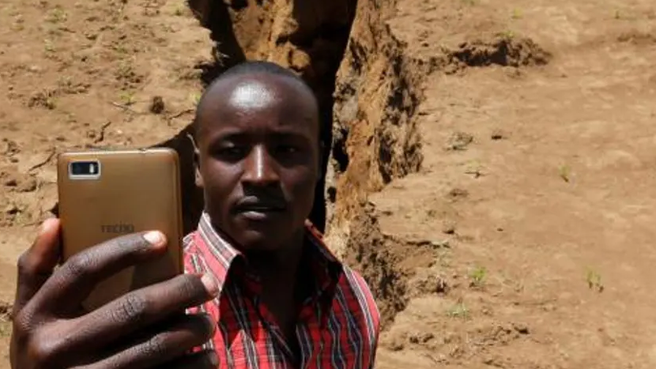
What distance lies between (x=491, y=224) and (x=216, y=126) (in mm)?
4192

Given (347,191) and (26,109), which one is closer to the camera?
(26,109)

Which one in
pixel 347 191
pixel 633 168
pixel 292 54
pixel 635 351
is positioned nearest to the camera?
pixel 635 351

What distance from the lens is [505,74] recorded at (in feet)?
27.2

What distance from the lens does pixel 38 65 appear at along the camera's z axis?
7622mm

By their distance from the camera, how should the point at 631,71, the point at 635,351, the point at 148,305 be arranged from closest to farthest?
the point at 148,305
the point at 635,351
the point at 631,71

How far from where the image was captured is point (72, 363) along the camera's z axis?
3.89 feet

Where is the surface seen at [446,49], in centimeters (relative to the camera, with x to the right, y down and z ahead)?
(119, -141, 854)

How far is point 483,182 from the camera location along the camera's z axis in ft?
20.7

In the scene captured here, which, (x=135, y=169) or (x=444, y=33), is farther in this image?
(x=444, y=33)

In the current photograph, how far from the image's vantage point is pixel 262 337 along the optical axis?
179 centimetres

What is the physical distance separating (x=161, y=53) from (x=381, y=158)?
2.82m

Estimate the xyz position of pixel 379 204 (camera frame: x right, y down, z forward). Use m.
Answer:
(0.35, 0.13, 5.90)

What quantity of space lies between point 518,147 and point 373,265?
1929 millimetres

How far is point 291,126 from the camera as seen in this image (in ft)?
6.11

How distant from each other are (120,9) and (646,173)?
18.9 feet

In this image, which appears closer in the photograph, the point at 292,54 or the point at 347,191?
the point at 347,191

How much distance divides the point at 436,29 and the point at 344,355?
7.53 m

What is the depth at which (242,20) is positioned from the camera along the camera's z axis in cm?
1549

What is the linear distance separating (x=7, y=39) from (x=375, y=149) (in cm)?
442

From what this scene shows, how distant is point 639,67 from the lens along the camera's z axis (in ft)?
28.2

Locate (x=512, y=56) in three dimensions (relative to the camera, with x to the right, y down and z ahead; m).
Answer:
(1.84, -1.32, 8.56)

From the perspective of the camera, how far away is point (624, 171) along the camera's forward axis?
6723 millimetres
